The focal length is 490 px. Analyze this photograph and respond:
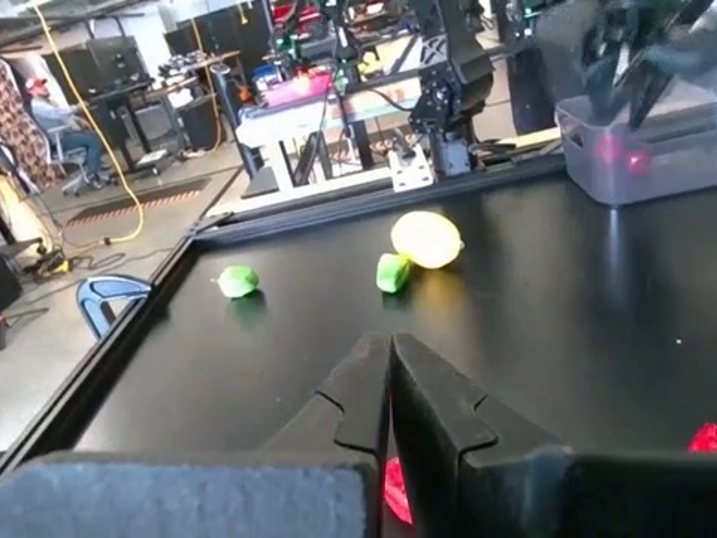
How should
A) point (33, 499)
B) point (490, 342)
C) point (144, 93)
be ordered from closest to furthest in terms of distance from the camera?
point (33, 499)
point (490, 342)
point (144, 93)

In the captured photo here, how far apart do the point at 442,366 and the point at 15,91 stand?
17.122ft

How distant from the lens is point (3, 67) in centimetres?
402.7

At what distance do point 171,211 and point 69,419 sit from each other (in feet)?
11.662

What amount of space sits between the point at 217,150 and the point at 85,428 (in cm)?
501.4

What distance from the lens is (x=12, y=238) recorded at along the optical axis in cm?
360.2

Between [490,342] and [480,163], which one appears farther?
[480,163]

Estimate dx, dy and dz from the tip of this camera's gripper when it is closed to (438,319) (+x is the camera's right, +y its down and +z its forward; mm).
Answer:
(55, 20, 275)

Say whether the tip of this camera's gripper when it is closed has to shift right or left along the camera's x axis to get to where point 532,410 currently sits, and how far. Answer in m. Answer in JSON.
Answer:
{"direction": "right", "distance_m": 0.094}

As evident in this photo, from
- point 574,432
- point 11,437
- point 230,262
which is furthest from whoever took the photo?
point 11,437

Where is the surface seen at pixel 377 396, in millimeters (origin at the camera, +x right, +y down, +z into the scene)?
(3, 19, 73)

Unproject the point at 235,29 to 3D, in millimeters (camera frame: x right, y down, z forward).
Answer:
(-1153, -2239, 4494)

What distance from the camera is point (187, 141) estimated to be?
190.92 inches

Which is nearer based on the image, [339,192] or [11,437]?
[339,192]

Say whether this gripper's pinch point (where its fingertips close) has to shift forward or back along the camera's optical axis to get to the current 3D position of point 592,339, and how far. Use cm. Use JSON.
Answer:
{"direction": "forward", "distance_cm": 21.2}

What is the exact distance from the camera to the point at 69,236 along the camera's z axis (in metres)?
3.774

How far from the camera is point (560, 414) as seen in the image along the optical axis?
0.276m

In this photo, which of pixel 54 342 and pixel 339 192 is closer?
pixel 339 192

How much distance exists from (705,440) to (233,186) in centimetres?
382.7

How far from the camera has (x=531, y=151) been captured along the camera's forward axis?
0.618 meters

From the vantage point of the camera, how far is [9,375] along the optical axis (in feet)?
7.351

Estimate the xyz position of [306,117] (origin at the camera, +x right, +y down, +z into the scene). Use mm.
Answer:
(-172, -504, 1610)

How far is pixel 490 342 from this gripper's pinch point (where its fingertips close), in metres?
0.251

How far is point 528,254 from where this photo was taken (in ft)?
1.428

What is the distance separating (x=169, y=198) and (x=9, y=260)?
1.240 meters

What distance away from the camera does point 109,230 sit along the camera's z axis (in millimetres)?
3629

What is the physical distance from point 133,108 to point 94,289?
4704 millimetres
